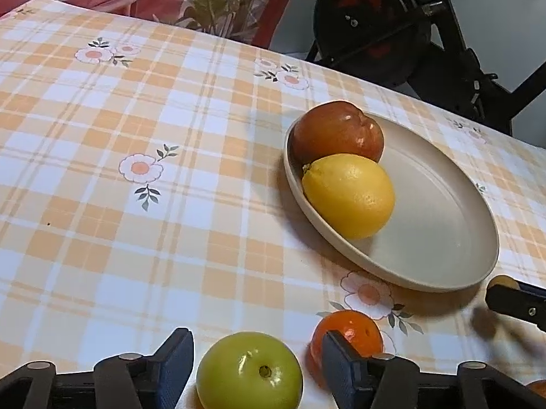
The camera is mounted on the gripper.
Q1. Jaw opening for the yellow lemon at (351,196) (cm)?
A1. 6.0 cm

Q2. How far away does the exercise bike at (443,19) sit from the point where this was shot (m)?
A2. 1.095 m

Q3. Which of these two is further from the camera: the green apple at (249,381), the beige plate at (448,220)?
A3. the beige plate

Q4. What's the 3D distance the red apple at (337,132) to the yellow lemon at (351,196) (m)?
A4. 0.058 m

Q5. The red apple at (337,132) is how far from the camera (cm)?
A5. 28.2 cm

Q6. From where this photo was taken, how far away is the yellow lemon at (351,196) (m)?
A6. 0.251 m

